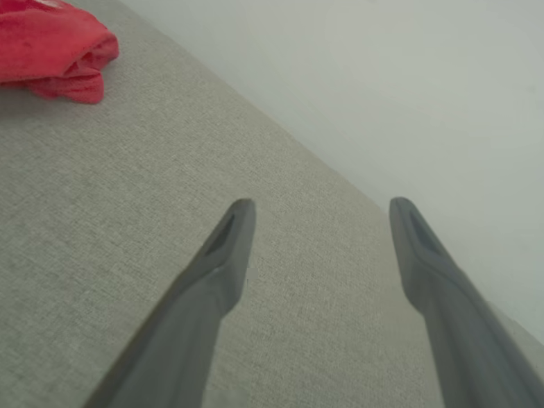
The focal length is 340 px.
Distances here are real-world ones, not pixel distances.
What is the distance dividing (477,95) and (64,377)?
0.618 metres

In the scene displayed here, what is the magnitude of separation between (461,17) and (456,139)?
0.204 meters

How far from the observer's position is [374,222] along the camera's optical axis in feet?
1.406

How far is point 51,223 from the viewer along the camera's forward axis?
0.696 feet

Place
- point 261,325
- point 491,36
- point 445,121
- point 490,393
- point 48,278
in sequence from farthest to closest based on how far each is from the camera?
point 445,121 > point 491,36 > point 261,325 > point 48,278 > point 490,393

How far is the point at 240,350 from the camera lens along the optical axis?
0.224m

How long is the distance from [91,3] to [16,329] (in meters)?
0.356

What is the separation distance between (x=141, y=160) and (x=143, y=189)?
28 millimetres

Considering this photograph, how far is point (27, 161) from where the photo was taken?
0.745ft

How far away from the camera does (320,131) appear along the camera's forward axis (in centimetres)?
63.4

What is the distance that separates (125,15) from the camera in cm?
41.2

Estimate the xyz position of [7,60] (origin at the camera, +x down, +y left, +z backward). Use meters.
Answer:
(-0.080, 0.147, -0.205)

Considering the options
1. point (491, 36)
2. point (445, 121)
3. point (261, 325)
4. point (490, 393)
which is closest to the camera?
point (490, 393)

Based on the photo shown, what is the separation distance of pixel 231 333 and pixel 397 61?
49.6cm

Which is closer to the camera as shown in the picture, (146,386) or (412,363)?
(146,386)

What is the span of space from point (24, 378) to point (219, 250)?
0.144 metres

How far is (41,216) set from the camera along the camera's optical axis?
21.2 cm

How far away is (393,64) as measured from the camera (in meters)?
0.531

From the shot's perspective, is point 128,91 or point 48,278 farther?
point 128,91

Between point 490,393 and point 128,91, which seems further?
point 128,91

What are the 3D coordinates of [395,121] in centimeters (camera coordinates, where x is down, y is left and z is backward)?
(-15.1, -22.1, -58.2)

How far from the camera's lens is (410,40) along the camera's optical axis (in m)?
0.504

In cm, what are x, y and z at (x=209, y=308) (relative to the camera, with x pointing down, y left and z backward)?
(2.3, 1.3, -7.8)
